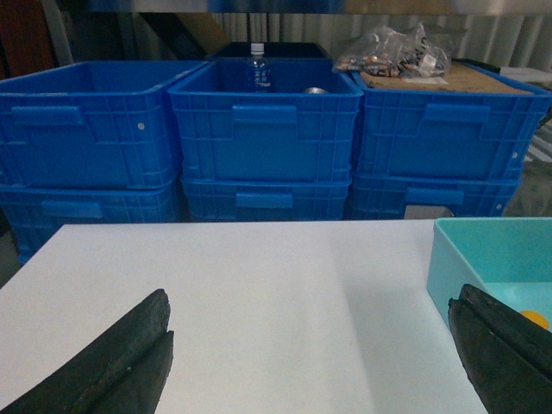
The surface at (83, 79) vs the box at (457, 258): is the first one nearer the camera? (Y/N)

N.

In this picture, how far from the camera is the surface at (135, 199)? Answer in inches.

23.4 in.

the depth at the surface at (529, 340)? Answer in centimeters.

7.4 cm.

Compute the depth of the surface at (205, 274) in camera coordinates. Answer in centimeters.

49.3 cm.

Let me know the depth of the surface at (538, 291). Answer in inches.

18.0 in.

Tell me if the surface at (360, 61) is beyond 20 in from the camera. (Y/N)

Y.

